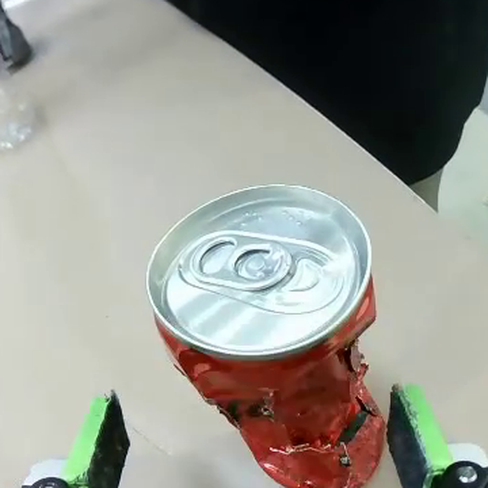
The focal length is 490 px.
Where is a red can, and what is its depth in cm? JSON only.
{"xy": [277, 411], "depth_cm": 13.0}
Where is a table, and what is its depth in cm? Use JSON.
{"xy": [79, 248], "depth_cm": 30.4}
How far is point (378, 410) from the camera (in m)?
0.209
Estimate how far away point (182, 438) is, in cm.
22.1
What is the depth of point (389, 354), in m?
0.224
